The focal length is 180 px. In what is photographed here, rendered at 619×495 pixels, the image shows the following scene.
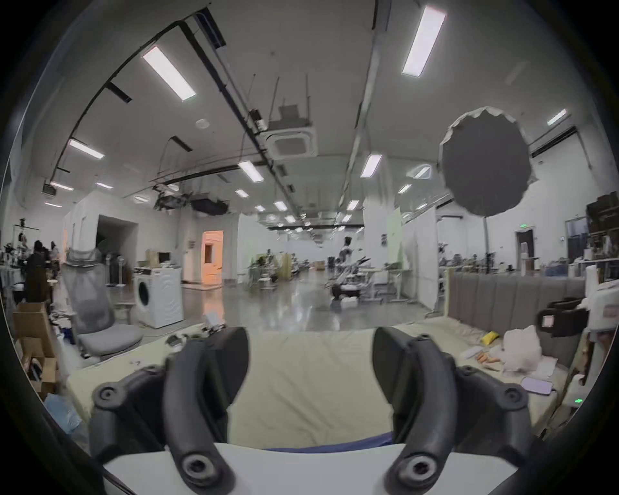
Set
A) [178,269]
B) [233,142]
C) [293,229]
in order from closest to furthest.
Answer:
[178,269] < [233,142] < [293,229]

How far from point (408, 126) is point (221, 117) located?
585.7 centimetres

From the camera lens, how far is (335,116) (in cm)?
456.2

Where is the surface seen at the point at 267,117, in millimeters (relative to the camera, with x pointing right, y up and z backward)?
(-1302, 3969, -4529)

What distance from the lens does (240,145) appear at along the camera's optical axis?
5619 millimetres

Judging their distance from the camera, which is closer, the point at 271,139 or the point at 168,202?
the point at 271,139

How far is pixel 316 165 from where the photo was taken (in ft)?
23.83

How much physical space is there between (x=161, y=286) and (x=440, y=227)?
11.42 m

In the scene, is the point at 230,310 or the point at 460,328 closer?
the point at 460,328

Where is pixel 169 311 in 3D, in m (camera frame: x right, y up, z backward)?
(-2.063, -0.938, -2.048)

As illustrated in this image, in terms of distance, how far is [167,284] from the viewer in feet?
6.83

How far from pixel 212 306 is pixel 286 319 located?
1.85 metres

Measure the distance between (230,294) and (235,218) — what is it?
3315 millimetres

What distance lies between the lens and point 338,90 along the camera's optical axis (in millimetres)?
3552

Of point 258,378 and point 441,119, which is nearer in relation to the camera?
point 258,378

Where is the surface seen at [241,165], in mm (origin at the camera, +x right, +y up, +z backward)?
(-1766, 2130, -4230)

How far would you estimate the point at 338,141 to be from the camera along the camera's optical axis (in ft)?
18.86

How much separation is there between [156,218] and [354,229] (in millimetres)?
8651

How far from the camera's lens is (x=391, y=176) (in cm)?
631.9

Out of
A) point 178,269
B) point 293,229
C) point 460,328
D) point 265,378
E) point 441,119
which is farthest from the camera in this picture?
point 293,229

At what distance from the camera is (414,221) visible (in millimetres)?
3504

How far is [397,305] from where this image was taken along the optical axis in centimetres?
338.3

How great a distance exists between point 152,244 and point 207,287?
3046mm
